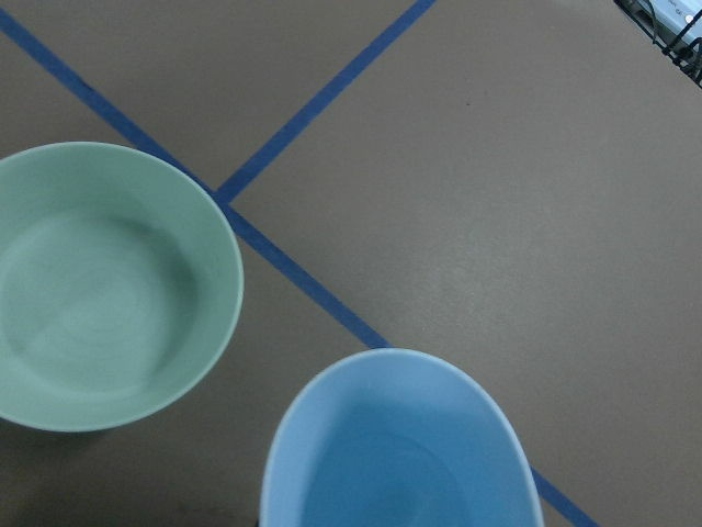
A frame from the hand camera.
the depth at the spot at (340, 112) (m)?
about 0.321 m
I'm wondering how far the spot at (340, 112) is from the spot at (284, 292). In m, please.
about 0.124 m
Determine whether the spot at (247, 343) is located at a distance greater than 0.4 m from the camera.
no
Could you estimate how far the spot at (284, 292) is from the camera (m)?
about 0.273 m
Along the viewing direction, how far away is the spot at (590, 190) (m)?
about 0.374 m
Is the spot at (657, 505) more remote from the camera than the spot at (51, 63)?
yes
